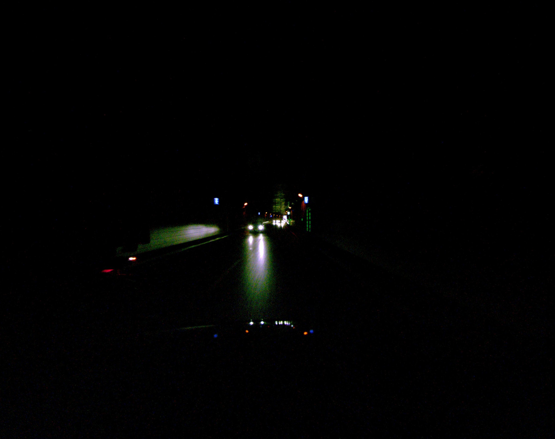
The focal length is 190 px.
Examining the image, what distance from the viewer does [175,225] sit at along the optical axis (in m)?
11.4

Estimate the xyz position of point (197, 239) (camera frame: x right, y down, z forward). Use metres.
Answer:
(-6.02, 1.29, 14.45)

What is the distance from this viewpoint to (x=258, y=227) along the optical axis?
24.1m

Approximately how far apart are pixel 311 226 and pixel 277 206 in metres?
28.5

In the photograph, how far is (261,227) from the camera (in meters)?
24.4

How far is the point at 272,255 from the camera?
29.6 ft

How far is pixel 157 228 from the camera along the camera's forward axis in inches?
383

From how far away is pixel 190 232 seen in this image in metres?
13.4

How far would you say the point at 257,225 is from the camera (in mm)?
24404

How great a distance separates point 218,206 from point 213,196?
1.88 meters

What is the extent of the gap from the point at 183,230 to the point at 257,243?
483 centimetres

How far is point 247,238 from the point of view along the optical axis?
1798cm

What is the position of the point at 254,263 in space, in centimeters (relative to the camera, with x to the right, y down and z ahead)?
(-92, 161, 754)

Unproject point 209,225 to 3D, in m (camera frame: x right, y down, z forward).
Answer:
(-5.99, 0.32, 16.98)

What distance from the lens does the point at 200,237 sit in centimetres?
1505
